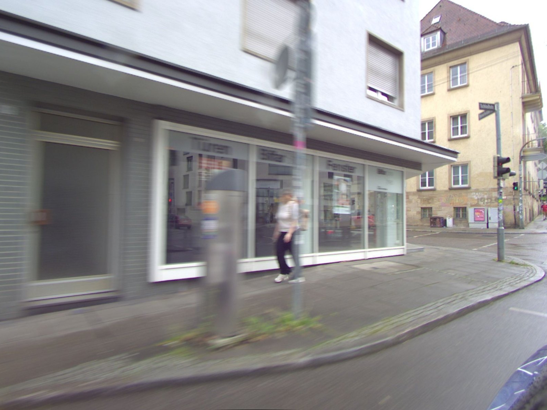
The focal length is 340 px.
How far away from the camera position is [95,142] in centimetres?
494

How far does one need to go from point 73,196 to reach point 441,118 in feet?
95.0

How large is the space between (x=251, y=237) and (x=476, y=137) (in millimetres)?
25392

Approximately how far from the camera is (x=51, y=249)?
14.8ft

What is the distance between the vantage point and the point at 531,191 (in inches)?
1130

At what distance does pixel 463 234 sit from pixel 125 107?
1948cm

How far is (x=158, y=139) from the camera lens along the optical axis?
16.9 ft

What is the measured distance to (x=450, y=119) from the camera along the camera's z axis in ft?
89.7

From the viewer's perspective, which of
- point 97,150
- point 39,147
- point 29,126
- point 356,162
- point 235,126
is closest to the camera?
point 29,126

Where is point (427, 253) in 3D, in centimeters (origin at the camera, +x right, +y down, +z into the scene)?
(438, 132, 993)

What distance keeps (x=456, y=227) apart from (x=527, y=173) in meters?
8.02

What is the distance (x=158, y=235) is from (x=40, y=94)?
2.38 m

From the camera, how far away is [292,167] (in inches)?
304

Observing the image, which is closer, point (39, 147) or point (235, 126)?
point (39, 147)

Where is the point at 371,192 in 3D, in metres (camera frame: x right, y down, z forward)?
(2.47, -0.31, 8.70)

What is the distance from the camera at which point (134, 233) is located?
4.97m

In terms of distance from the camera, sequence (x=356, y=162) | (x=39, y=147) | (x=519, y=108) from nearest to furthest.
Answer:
(x=39, y=147) < (x=356, y=162) < (x=519, y=108)

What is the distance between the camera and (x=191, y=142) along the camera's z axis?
5506 mm

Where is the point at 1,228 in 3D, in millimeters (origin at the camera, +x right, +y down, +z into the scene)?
(-3287, 273, 3936)

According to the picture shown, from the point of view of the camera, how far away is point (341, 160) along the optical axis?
8141mm

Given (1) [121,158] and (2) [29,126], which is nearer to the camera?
(2) [29,126]

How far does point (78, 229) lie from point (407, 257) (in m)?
7.54

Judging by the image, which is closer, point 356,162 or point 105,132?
point 105,132
